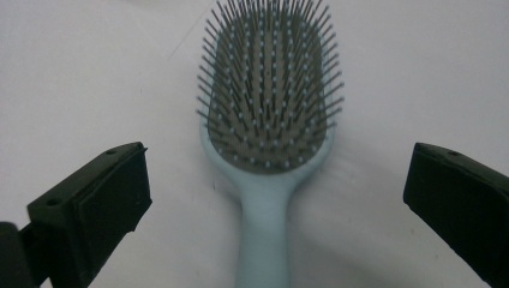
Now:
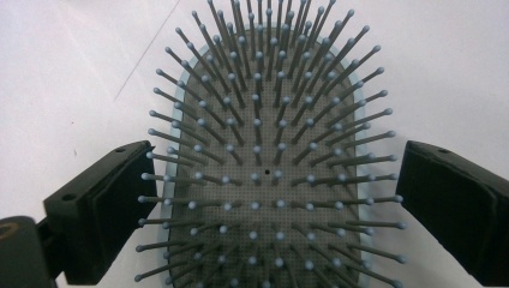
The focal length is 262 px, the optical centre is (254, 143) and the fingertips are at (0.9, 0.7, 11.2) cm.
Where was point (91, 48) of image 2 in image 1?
[153, 31]
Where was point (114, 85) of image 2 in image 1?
[168, 52]
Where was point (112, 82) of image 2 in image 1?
[166, 50]
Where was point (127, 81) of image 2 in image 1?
[176, 49]
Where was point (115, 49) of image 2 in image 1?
[169, 31]
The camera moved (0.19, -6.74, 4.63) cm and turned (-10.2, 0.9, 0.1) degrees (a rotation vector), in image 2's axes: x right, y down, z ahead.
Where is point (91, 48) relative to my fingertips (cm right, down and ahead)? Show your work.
In image 1: (153, 31)
Lens distortion: small
With the camera's turn undone = (153, 31) rotated by (10.2, -0.9, -0.1) degrees = (137, -30)
Shift in y = -30 - 48 = -78 px
Pixels from centre = -30 - 143 = -173 px
Depth = (focal length * move down - pixels from centre * move ahead) / shift = (262 * (-6.74) - (-173) * 4.63) / (-78) = (-1765.88 - (-800.99)) / (-78) = -964.89 / (-78) = 12.4 cm
Right of the camera = (x - centre x) * depth / focal length = (91 - 254) * 12.4 / 262 = -7.7 cm
Down from the camera = (y - centre y) * depth / focal length = (48 - 143) * 12.4 / 262 = -4.5 cm
Offset = (right, down, depth) - fingertips = (-7.7, -4.5, 12.4) - (0.9, 0.7, 11.2) = (-8.6, -5.2, 1.2) cm
Would the fingertips close on that exact spot? no
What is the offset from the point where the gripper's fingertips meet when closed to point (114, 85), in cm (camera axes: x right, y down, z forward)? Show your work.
In image 1: (168, 52)
Lens distortion: small
With the camera's turn undone = (168, 52) rotated by (10.2, -0.9, -0.1) degrees = (156, -5)
Shift in y = -5 - 85 = -90 px
Pixels from centre = -5 - 143 = -148 px
Depth = (focal length * move down - pixels from centre * move ahead) / shift = (262 * (-6.74) - (-148) * 4.63) / (-90) = (-1765.88 - (-685.24)) / (-90) = -1080.64 / (-90) = 12.0 cm
Right of the camera = (x - centre x) * depth / focal length = (114 - 254) * 12.0 / 262 = -6.4 cm
Down from the camera = (y - centre y) * depth / focal length = (85 - 143) * 12.0 / 262 = -2.7 cm
Offset = (right, down, depth) - fingertips = (-6.4, -2.7, 12.0) - (0.9, 0.7, 11.2) = (-7.3, -3.4, 0.8) cm
Would the fingertips close on that exact spot? no
